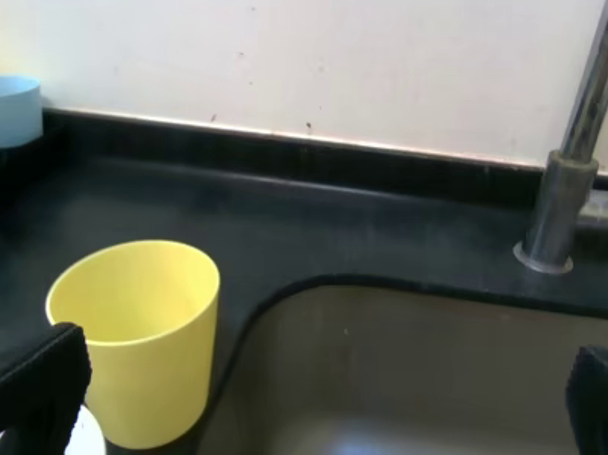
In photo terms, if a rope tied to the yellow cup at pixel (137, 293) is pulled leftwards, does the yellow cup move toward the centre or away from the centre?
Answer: away from the centre
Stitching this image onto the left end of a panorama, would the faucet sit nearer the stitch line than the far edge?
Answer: yes
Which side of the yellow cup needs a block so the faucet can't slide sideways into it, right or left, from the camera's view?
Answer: right
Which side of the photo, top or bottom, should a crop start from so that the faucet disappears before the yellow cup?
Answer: top
